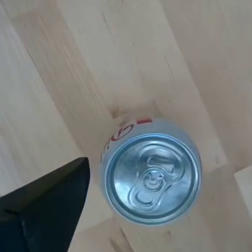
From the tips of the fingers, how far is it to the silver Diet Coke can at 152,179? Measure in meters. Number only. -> 0.046
